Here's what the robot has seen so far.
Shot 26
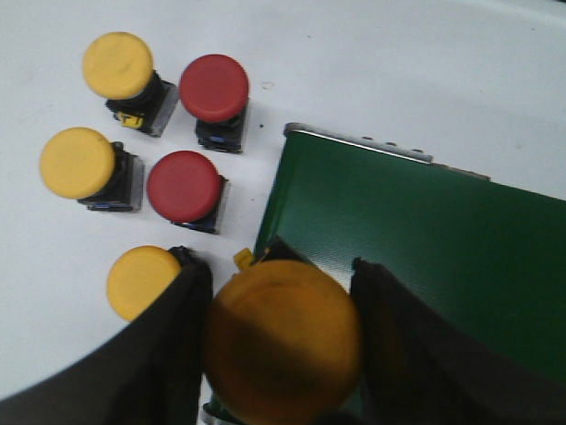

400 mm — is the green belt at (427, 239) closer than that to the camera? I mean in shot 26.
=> yes
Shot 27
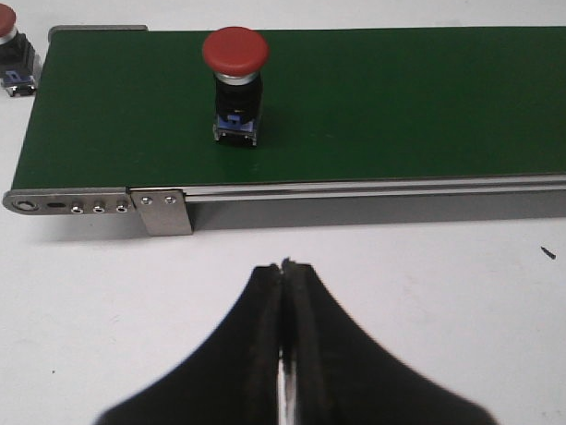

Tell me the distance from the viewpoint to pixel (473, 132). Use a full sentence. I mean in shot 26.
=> The camera depth at pixel (473, 132) is 322 mm.
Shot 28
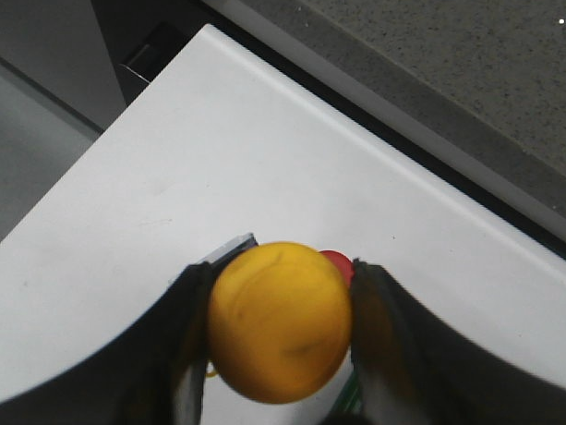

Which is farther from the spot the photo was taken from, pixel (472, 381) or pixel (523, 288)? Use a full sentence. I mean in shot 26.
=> Comparing pixel (472, 381) with pixel (523, 288), the object at greater depth is pixel (523, 288).
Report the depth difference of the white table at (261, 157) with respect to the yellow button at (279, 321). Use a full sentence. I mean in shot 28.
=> The offset in depth of the white table at (261, 157) relative to the yellow button at (279, 321) is 295 mm.
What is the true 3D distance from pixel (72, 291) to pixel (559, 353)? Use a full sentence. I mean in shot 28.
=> The 3D distance between pixel (72, 291) and pixel (559, 353) comes to 393 mm.
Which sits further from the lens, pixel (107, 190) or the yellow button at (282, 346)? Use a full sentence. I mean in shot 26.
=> Between the yellow button at (282, 346) and pixel (107, 190), the object deeper in the scene is pixel (107, 190).
